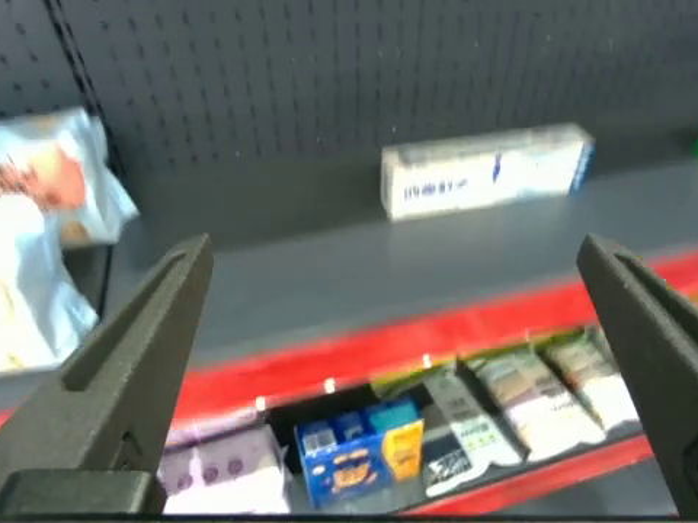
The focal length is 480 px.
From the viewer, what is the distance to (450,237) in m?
0.46

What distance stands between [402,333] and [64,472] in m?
0.33

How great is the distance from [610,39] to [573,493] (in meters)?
0.93

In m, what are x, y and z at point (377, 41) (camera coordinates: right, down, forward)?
(0.035, -0.252, 0.547)

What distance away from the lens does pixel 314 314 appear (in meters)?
0.39

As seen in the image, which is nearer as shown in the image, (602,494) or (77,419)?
(77,419)

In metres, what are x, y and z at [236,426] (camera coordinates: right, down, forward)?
(-0.161, 0.241, 0.692)

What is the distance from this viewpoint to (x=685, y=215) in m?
0.48

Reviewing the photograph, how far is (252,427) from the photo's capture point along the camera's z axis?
67.8 cm

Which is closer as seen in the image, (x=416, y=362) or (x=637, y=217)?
(x=416, y=362)

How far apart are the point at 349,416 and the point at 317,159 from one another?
33.5 cm

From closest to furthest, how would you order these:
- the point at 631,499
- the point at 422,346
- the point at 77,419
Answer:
the point at 77,419 → the point at 422,346 → the point at 631,499

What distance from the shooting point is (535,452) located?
705mm

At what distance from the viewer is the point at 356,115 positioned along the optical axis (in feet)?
1.96

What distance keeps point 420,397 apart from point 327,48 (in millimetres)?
530

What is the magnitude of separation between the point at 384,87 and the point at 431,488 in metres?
0.55

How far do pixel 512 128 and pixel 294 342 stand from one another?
18.57 inches

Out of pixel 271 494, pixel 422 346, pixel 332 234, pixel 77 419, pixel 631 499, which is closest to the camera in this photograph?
pixel 77 419

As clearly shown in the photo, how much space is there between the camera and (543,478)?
2.336 feet

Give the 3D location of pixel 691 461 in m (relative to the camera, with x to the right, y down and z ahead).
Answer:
(0.061, 0.036, 0.081)

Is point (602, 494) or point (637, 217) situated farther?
point (602, 494)

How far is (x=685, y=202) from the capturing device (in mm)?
498

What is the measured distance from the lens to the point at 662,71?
0.67 m
